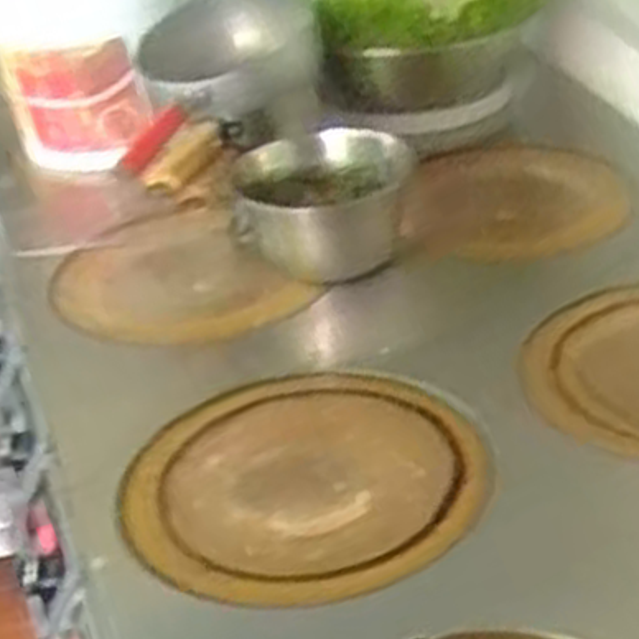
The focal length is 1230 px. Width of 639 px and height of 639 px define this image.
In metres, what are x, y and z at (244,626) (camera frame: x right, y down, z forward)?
(-0.053, 0.219, 0.880)

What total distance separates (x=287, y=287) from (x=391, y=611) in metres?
0.47

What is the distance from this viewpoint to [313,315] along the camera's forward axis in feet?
4.08

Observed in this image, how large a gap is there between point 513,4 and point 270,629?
991 millimetres

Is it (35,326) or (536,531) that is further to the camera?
(35,326)

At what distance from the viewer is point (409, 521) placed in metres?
0.92

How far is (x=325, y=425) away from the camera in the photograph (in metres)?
1.04

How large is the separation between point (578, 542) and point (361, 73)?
2.567 feet

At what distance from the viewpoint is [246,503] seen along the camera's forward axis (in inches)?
37.70

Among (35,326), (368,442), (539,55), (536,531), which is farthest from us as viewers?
(539,55)

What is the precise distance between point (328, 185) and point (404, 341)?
0.23m

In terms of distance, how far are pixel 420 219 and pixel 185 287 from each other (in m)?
0.28

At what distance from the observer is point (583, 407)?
109.9cm

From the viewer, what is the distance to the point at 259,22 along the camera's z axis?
154.7 cm

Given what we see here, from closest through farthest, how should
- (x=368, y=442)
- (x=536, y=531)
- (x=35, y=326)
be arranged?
(x=536, y=531)
(x=368, y=442)
(x=35, y=326)

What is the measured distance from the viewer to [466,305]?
1176 mm

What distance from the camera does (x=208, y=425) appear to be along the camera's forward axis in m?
1.05

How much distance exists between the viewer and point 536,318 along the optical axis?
116.1cm

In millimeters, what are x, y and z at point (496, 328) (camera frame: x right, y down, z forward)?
(168, 8, 1161)

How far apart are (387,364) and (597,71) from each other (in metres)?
0.64

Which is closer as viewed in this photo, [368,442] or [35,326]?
[368,442]

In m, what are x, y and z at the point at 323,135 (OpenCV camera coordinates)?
(0.007, -0.191, 1.315)

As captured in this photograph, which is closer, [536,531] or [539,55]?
[536,531]
